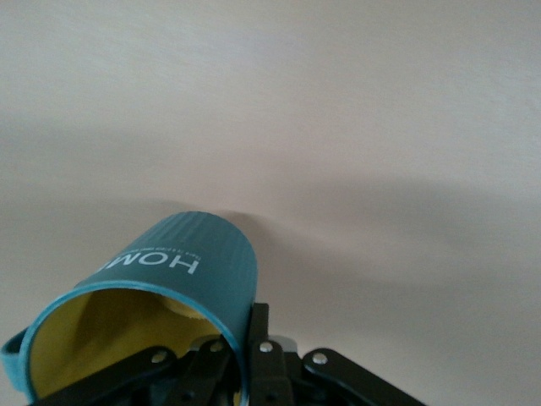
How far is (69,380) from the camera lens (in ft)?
0.437

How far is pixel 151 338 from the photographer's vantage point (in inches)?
7.06

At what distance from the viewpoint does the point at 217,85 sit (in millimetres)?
219

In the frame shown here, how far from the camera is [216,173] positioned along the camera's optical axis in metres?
0.234

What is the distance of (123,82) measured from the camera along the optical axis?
22.2cm

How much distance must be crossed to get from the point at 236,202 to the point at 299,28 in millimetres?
123

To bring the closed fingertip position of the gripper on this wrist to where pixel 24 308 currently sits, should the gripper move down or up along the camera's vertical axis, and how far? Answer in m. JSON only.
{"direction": "down", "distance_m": 0.027}

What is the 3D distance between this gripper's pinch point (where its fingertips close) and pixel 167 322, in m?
0.061

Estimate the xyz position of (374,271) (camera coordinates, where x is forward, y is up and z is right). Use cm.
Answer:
(24.7, -5.1, 7.7)

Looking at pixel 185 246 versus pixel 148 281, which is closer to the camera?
pixel 148 281

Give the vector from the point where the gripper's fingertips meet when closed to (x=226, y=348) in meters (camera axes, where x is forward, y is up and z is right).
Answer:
(-0.046, 0.008, -0.006)

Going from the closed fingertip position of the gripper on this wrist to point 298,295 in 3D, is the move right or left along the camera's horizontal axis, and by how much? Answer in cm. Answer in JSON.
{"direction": "right", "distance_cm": 3.1}

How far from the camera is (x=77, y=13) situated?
0.696 ft

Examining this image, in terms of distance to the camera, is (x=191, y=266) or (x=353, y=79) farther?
(x=353, y=79)

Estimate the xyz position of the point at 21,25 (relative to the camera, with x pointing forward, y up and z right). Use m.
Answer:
(0.216, 0.119, -0.167)

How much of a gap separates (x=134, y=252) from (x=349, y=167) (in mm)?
154

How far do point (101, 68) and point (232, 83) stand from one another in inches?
3.55

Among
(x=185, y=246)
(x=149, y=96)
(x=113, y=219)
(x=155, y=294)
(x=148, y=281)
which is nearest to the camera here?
(x=148, y=281)

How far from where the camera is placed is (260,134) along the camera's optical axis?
22.6 centimetres

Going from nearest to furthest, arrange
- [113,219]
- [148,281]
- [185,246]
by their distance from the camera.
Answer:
[148,281]
[185,246]
[113,219]

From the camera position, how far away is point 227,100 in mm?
221

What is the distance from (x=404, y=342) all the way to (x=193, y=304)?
0.217 m

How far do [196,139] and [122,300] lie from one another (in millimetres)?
114

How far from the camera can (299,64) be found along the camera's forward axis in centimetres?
21.3

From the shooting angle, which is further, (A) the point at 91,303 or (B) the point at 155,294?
(B) the point at 155,294

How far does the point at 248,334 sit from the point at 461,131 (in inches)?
7.54

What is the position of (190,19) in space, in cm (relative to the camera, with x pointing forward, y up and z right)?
(21.0, 12.0, -5.3)
